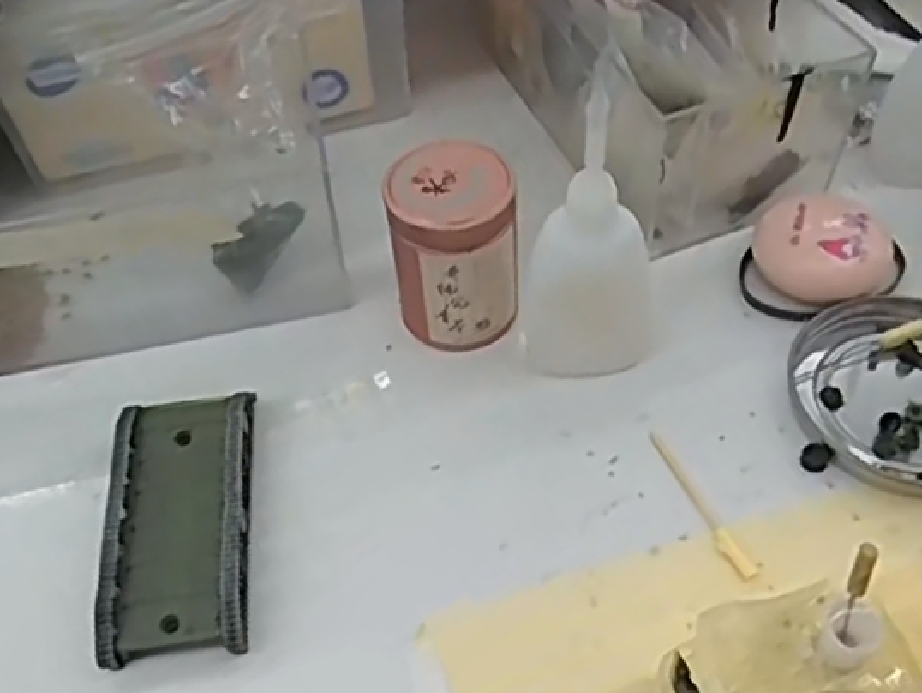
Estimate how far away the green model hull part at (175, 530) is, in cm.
31.8
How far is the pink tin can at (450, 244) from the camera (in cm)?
35.3
